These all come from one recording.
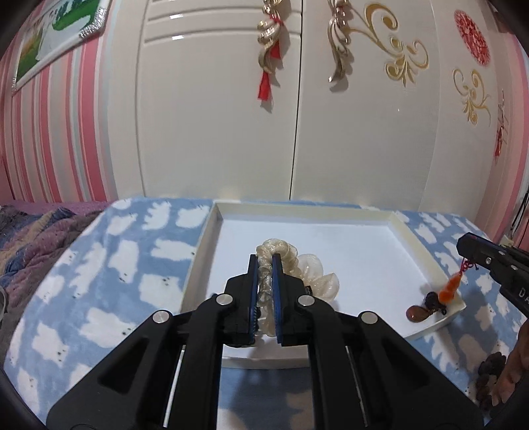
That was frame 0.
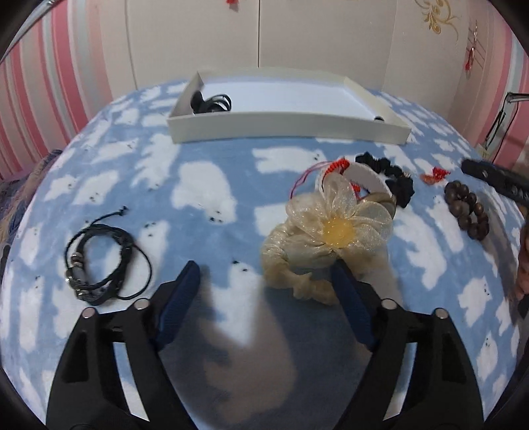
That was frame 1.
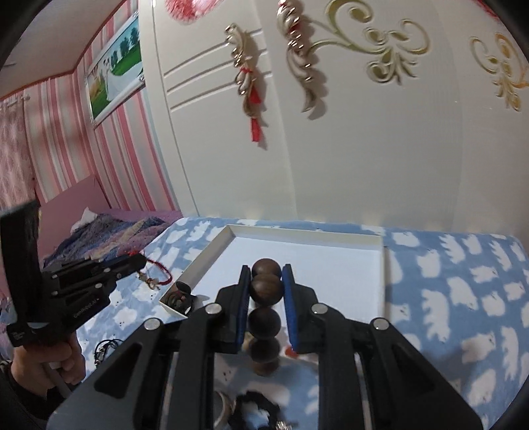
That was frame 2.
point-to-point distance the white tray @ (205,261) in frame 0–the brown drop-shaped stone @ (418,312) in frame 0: 10.9 in
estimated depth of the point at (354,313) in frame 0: 7.5 in
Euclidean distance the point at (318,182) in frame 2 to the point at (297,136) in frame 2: 4.2 in
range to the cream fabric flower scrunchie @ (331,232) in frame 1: 4.2 in
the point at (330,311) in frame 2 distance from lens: 2.8 in
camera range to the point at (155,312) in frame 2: 11.8 in
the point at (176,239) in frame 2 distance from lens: 20.0 in
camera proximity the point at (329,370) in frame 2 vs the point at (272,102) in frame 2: the point at (329,370) in frame 2
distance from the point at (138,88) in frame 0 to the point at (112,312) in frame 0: 14.9 in
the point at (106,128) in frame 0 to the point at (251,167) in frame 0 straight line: 39.1 in
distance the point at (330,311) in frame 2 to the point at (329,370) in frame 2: 1.1 in
